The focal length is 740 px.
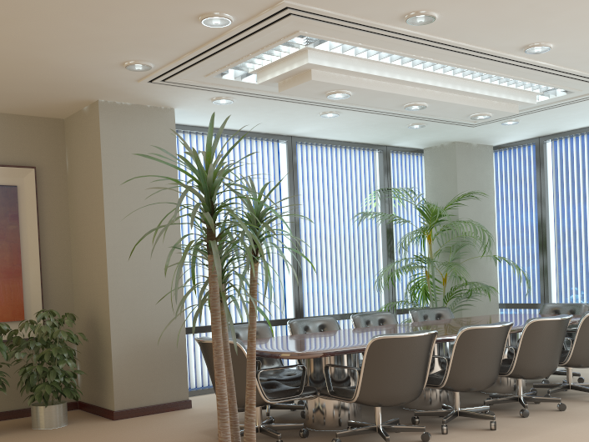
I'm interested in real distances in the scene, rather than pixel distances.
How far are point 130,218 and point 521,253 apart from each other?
5783 mm

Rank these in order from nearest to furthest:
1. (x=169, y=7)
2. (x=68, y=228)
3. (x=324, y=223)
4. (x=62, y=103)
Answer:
(x=169, y=7)
(x=62, y=103)
(x=68, y=228)
(x=324, y=223)

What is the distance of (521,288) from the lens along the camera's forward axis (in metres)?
10.3

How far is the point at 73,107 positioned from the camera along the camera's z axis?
744 cm

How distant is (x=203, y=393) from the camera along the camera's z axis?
822 centimetres

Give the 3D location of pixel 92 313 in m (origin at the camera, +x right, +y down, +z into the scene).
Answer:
(-2.02, 0.92, 7.35)

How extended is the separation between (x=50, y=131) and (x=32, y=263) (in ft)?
4.55

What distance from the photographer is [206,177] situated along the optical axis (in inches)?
134

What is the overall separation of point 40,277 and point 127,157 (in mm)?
1543

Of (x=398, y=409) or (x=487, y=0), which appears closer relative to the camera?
(x=487, y=0)

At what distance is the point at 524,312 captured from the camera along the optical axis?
10.3m

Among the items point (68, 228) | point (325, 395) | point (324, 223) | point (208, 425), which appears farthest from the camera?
point (324, 223)

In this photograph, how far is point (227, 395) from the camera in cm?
339

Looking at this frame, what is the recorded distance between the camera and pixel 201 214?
3.50 meters

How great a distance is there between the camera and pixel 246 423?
345 centimetres

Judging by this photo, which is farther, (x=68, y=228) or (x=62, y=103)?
(x=68, y=228)

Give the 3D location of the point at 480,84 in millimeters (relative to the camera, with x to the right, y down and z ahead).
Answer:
(1764, -1280, 7074)

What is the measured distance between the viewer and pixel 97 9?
4877 mm

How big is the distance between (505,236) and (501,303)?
0.97 metres

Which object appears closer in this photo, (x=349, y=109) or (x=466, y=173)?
(x=349, y=109)

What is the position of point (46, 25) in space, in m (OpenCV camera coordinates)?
(-1.65, -1.29, 5.13)

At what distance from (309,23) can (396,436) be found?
3.14 metres

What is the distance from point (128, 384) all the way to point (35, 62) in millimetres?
3035
